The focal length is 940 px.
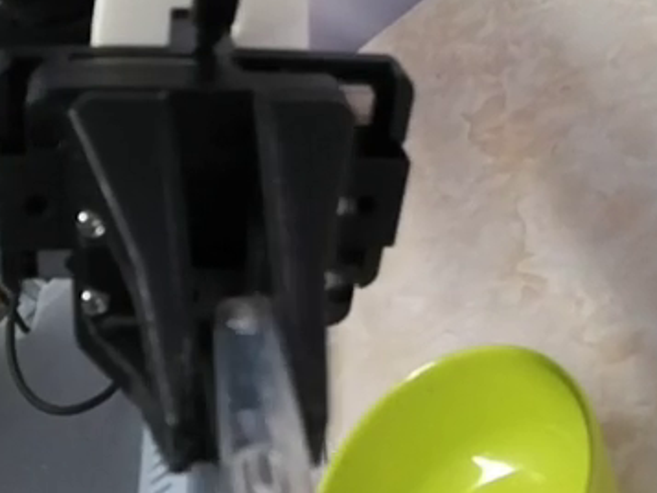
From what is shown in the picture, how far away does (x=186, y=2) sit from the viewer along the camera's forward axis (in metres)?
0.256

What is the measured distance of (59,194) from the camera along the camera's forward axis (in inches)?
8.52

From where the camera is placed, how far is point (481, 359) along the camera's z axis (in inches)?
12.75

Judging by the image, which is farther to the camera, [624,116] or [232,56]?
[624,116]

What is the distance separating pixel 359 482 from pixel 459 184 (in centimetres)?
20.3

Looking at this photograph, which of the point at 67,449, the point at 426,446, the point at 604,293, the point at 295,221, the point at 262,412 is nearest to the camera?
the point at 262,412

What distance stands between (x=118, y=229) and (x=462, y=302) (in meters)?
0.276

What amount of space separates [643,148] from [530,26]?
6.18 inches

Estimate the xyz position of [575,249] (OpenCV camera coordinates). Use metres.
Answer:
(0.107, 0.001, 0.401)

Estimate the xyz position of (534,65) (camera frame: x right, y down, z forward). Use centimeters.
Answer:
(11.4, -10.1, 51.3)

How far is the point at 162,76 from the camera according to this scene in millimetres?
205

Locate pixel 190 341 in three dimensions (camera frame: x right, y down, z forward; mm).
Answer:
(-24, 16, 160)

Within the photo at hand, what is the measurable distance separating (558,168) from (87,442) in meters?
0.339

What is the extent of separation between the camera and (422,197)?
1.659 feet

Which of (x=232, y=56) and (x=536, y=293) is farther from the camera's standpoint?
(x=536, y=293)

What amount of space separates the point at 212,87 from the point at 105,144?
0.099 feet

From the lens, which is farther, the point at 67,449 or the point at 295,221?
the point at 67,449

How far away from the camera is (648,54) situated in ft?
1.484

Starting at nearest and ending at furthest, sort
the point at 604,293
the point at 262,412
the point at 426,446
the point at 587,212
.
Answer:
the point at 262,412, the point at 426,446, the point at 604,293, the point at 587,212

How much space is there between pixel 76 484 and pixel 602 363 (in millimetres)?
348

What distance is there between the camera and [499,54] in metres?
0.547

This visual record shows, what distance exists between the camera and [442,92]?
56.4 cm

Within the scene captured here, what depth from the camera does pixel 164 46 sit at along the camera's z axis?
0.237m
